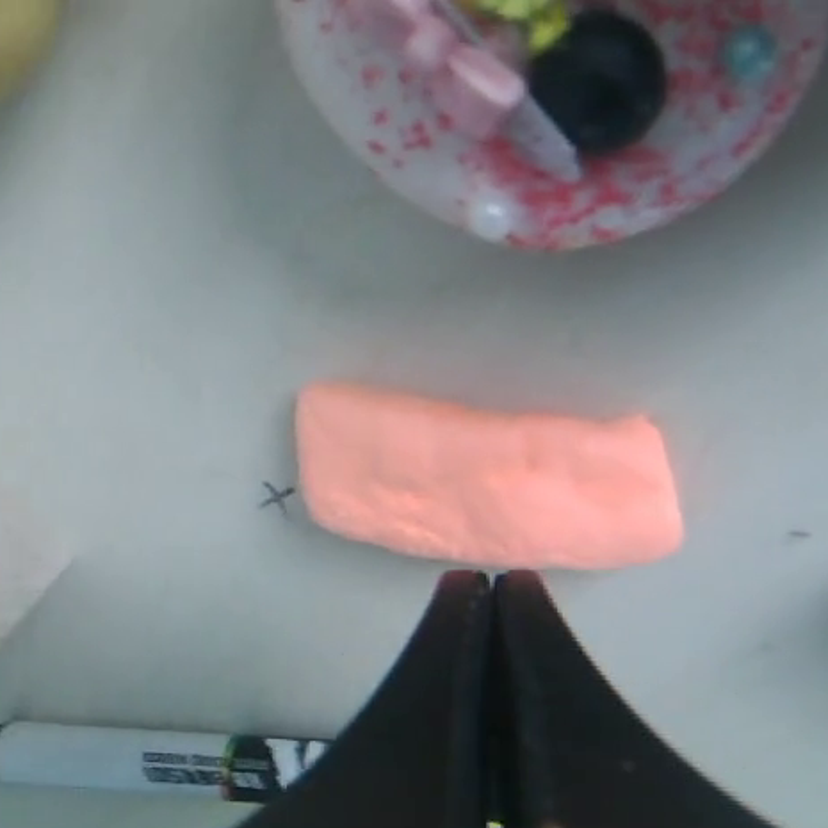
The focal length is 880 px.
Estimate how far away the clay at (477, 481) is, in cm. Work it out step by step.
Physical size ≈ 7.5 cm
Edge pixels: (298, 462), (679, 504)
Size in pixels = √((679 - 298)² + (504 - 462)²) = 383 px
Distance from the camera = focal length × physical size / size in pixels = 880 × 7.5 / 383 = 17.2 cm
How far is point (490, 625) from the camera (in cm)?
9.9
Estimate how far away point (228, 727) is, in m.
0.235
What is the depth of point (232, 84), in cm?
15.4
